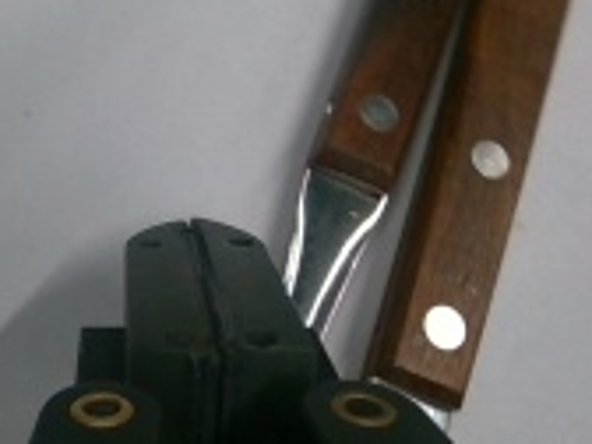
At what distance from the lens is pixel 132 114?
0.401ft

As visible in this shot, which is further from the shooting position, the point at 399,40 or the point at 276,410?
the point at 399,40

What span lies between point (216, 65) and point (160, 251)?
0.143ft

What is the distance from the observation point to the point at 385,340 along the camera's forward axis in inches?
4.57

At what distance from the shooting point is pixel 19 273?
0.109m

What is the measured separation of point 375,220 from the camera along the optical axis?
0.126 metres

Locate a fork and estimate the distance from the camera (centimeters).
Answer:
[336, 237], 12.3 centimeters

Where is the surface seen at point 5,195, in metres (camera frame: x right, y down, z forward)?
(-0.045, -0.004, 0.112)

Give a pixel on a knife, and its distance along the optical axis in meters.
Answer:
(473, 237), 0.121 meters

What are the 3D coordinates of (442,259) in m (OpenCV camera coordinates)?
(0.020, 0.005, 0.119)

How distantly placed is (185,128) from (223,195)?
1.3cm

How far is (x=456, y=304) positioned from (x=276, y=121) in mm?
40

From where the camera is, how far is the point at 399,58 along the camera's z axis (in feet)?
0.426

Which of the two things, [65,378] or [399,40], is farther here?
[399,40]

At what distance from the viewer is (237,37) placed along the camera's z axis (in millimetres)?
132

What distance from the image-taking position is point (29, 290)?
0.109 meters

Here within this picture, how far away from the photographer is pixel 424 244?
0.119 meters

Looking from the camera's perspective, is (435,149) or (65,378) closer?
(65,378)
